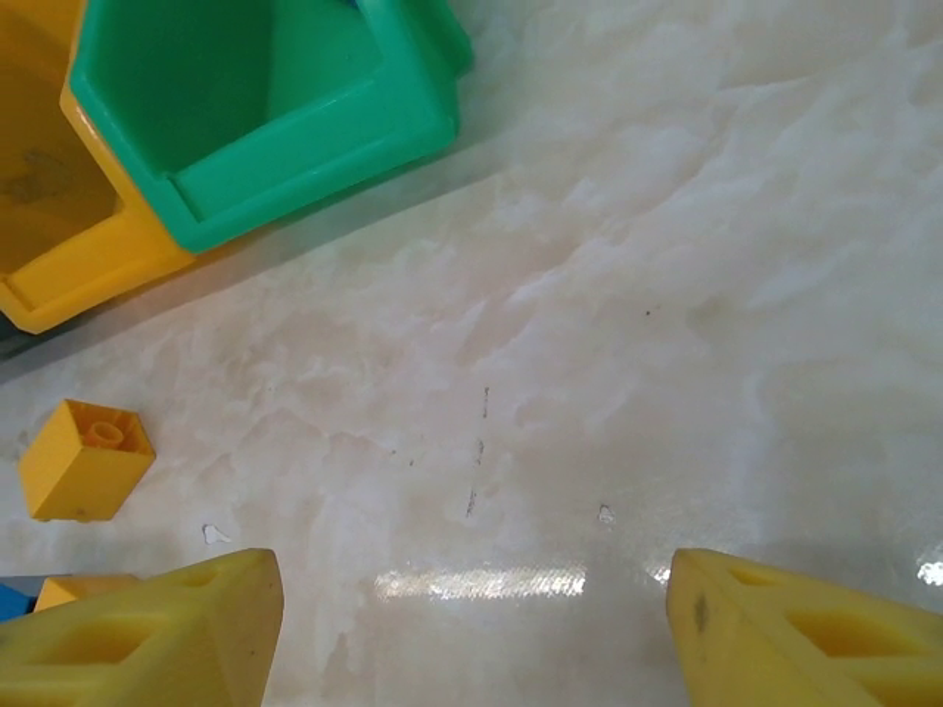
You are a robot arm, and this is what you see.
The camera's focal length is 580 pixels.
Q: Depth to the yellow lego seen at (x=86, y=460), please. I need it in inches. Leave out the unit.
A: 9.0
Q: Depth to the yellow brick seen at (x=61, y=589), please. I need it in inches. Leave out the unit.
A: 8.1
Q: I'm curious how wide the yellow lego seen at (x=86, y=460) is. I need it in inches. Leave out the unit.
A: 1.7
